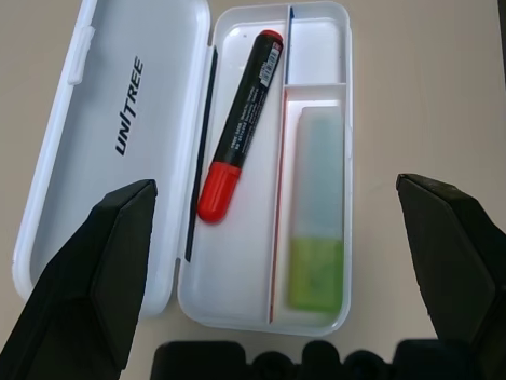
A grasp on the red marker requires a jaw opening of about 1.7 cm.
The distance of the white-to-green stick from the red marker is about 6.3 cm.
